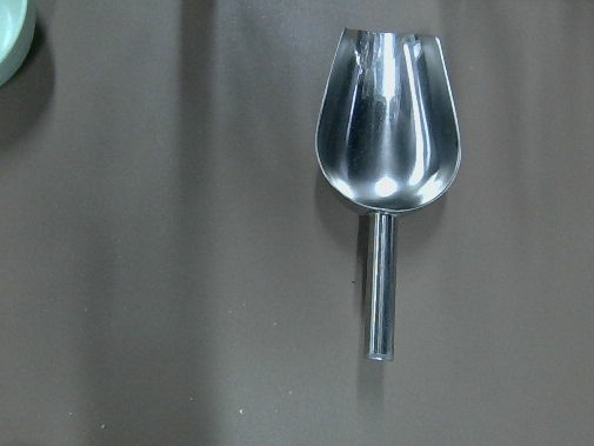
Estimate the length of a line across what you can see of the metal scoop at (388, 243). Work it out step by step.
Real span ≈ 22.9 cm
Edge pixels: (388, 33), (388, 359)
Span in the image = 359 - 33 = 326 px
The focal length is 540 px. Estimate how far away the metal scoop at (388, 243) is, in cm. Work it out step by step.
Depth = focal length · real span / span in the image = 540 · 22.9 / 326 = 37.9 cm
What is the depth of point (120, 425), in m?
0.380
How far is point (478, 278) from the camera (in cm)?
39.3
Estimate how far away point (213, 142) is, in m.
0.395
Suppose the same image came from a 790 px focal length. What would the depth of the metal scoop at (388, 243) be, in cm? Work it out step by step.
Depth = focal length · real span / span in the image = 790 · 22.9 / 326 = 55.5 cm
